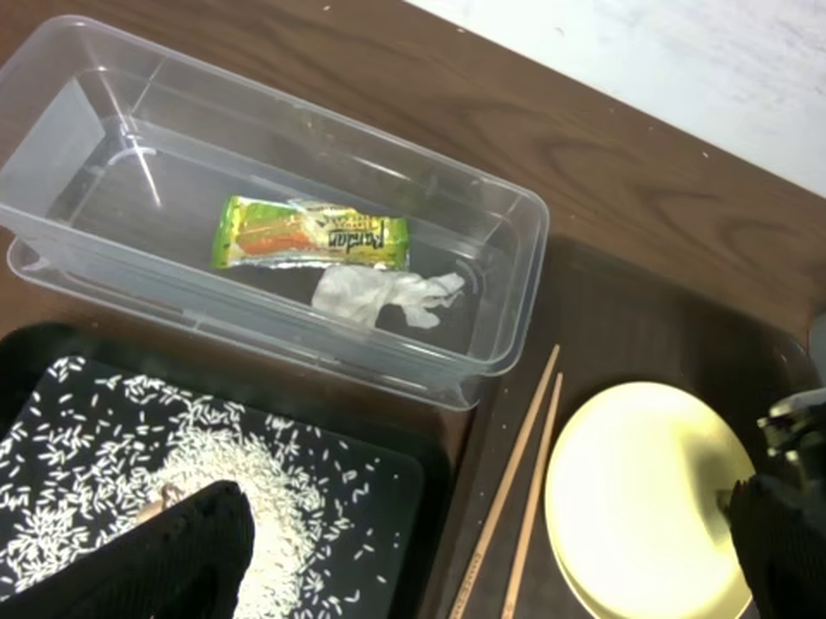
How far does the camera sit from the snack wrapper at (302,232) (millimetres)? About 409 millimetres.
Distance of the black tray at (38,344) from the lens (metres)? 0.344 metres.
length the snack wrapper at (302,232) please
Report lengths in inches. 5.2 inches.
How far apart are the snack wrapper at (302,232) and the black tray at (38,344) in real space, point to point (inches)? ~6.9 inches
